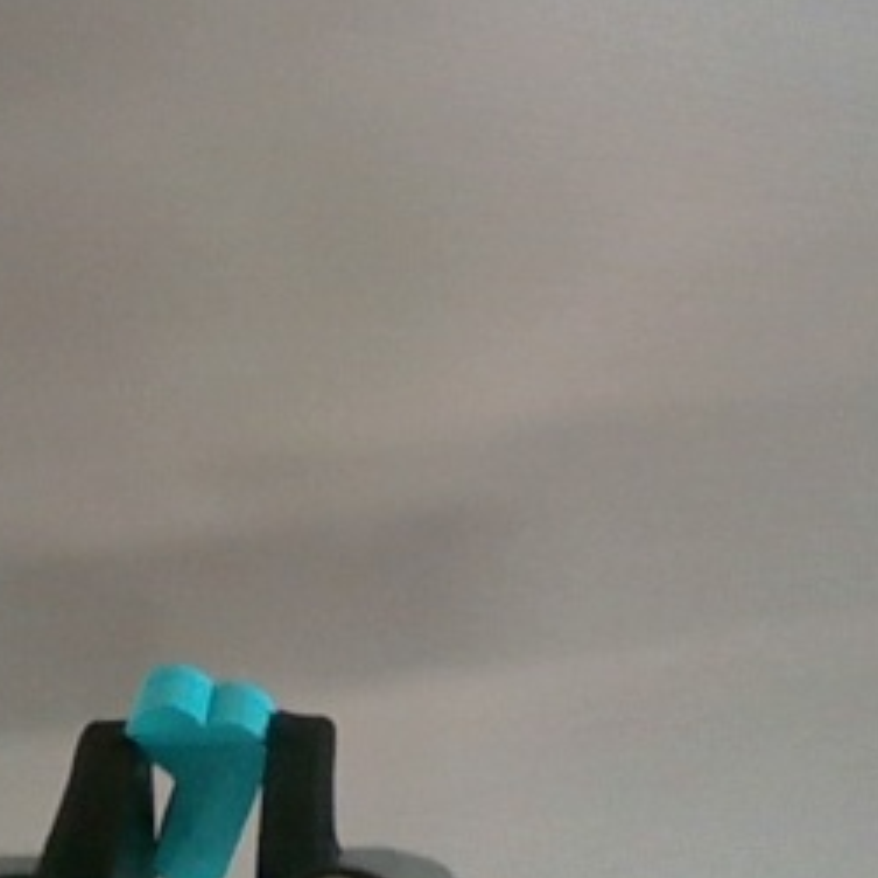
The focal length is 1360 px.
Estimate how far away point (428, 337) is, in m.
0.180
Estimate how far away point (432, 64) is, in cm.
16.6
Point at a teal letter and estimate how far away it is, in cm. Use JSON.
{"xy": [197, 767], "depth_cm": 15.5}
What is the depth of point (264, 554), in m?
0.191
